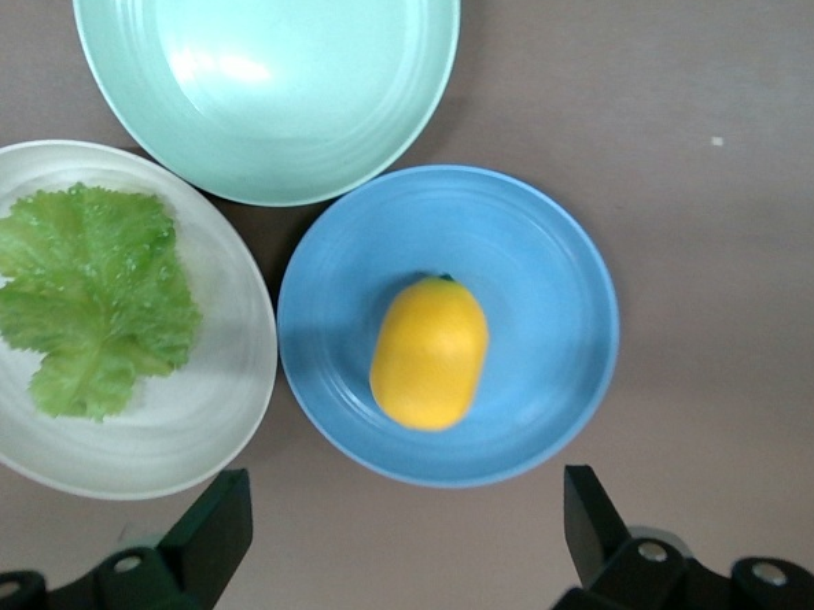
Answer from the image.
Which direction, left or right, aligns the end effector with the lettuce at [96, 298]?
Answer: left
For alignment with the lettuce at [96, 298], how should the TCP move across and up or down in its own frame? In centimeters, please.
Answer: left 18.0, up 3.6
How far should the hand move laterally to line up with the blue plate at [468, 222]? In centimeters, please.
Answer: right 2.7
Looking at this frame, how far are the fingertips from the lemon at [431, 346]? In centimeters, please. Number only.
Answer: 11.3
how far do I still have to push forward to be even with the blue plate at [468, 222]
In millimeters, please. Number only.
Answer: 154
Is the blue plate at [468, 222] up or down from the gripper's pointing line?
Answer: up
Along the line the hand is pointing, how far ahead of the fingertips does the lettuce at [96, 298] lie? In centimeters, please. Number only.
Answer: 13.6
